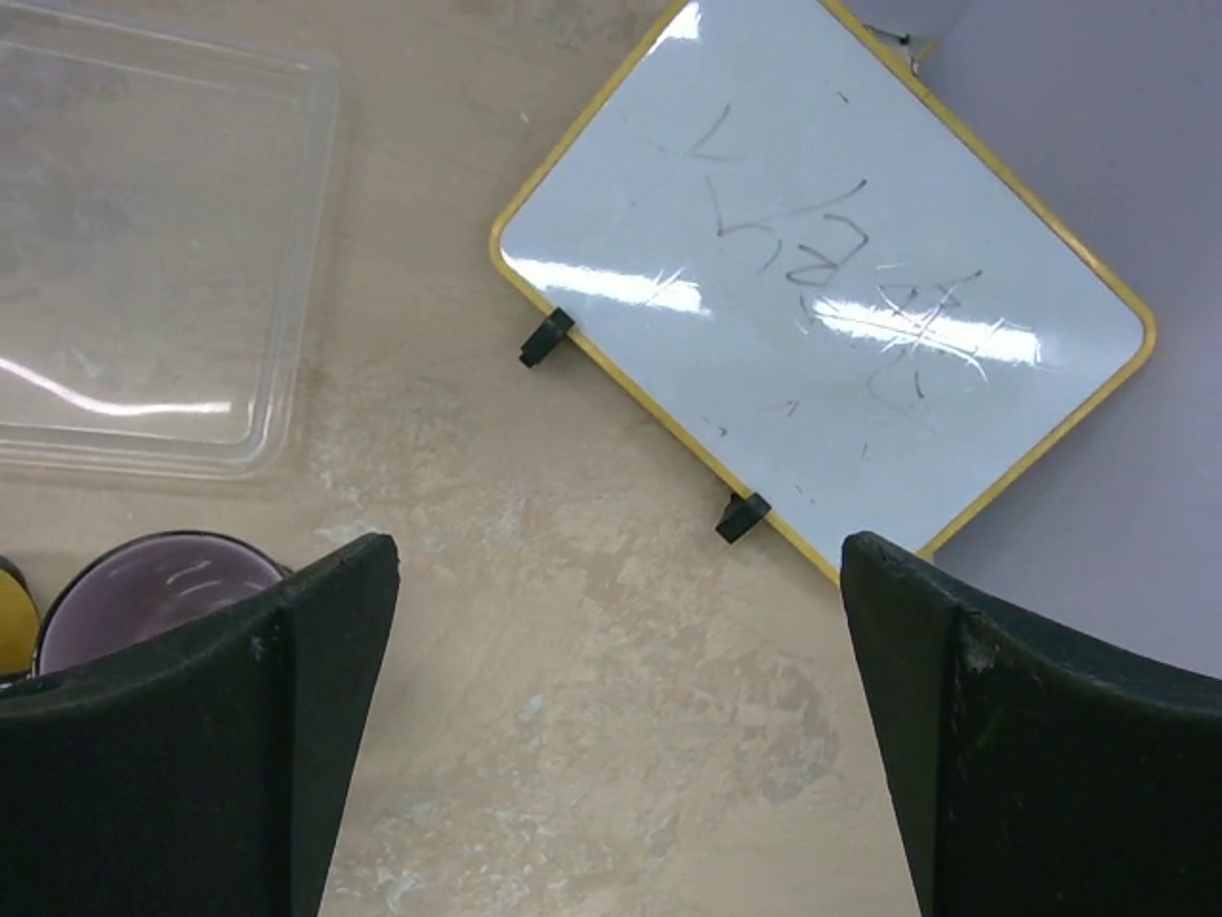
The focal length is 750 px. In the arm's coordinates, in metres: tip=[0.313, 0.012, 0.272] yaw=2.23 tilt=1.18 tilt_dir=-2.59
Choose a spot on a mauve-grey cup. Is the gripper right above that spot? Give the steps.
Mauve-grey cup: at (155, 583)
Where the gripper would land: (495, 630)
Error right in the picture ~ -0.146 m
Error up in the picture ~ 0.012 m
Picture right, in the arm's axes = (cos(yaw), sin(yaw)) = (cos(2.23), sin(2.23)) = (-0.612, 0.790)
Picture up, in the arm's axes = (-sin(yaw), cos(yaw)) = (-0.790, -0.612)
Move = error right * picture right + error up * picture up = -0.146 * (-0.612, 0.790) + 0.012 * (-0.790, -0.612) = (0.080, -0.123) m
Target = tip + move = (0.313, 0.012) + (0.080, -0.123) = (0.393, -0.111) m
Distance to move = sqrt(0.080**2 + (-0.123)**2) = 0.147 m
Lined up (within 0.02 m)? 0.147 >= 0.02, so no
